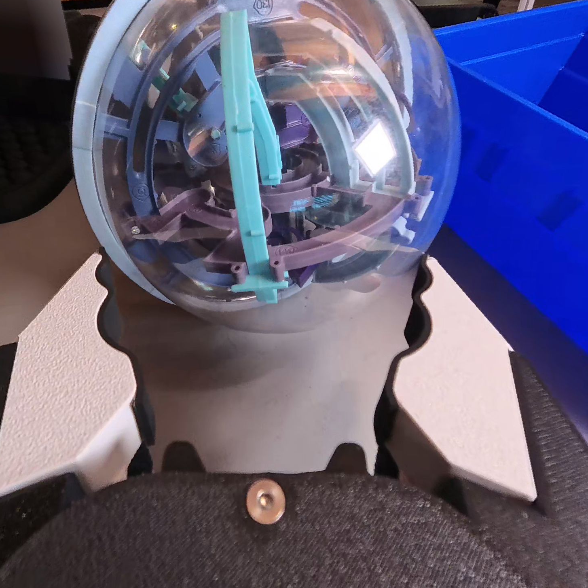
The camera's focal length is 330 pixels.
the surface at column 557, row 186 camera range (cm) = 17.9
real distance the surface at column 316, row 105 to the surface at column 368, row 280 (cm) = 6.2
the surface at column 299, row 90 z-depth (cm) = 9.8
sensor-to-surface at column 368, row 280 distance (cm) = 12.4
